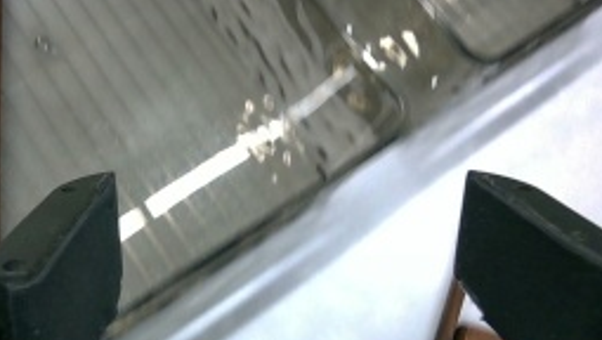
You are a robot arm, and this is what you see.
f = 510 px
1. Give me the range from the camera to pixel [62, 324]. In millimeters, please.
About 71 millimeters from the camera.
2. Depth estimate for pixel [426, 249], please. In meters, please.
I'd say 0.231 meters.
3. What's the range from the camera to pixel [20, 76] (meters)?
Approximately 0.212 meters.
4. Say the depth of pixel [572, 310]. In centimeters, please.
Somewhere near 7.8 centimeters.
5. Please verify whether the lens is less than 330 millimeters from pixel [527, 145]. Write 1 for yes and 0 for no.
1
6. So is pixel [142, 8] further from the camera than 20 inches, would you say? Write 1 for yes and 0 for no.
0
